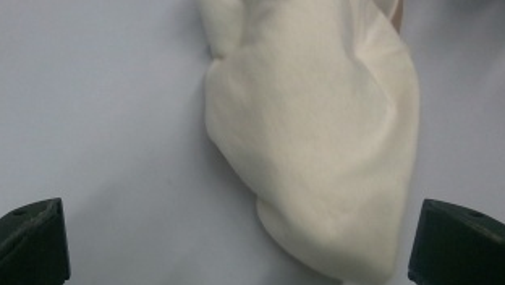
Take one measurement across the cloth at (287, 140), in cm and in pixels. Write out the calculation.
Physical size ≈ 8.1 cm
Edge pixels: (211, 140), (416, 140)
Size in pixels = 416 - 211 = 205 px
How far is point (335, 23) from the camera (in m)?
0.133
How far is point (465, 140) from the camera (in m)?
0.175
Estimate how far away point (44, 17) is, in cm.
20.4
